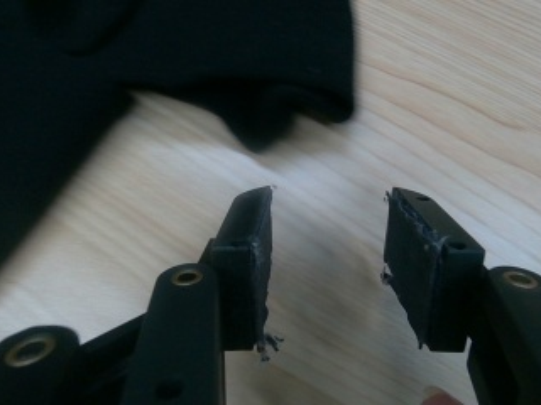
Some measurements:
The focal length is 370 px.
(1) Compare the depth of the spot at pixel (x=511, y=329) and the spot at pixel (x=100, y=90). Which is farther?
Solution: spot at pixel (x=100, y=90)
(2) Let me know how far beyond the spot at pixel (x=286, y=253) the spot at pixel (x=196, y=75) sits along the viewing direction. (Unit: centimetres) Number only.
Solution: 2.0
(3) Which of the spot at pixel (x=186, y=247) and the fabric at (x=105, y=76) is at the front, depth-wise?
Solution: spot at pixel (x=186, y=247)
